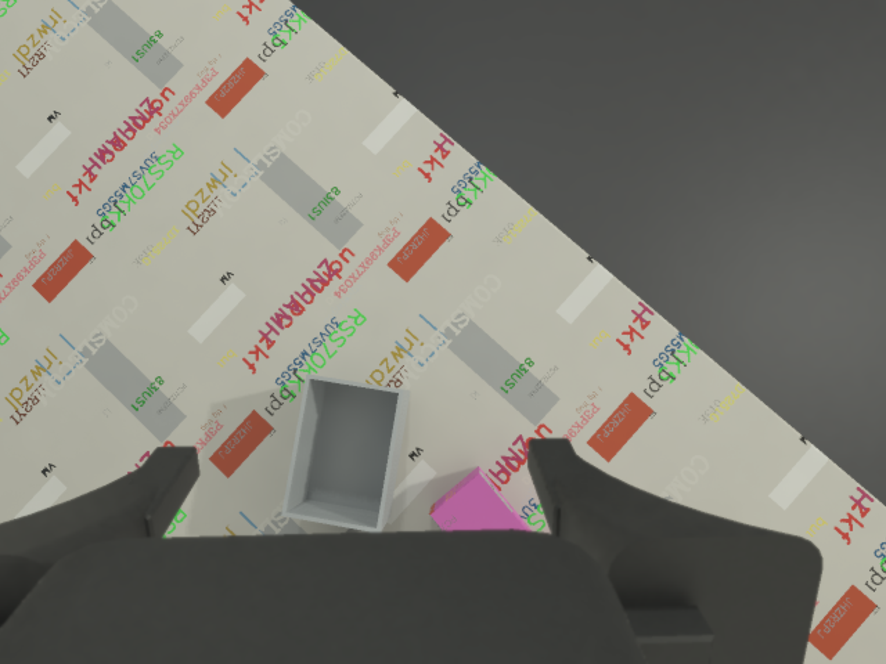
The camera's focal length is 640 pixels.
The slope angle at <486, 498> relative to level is 0°.
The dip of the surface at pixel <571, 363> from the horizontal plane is 0°.
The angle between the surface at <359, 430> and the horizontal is 0°.
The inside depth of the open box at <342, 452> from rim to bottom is 45 millimeters.
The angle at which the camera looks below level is 84°.
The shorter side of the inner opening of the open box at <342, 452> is 50 millimeters.
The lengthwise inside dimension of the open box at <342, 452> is 73 millimeters.
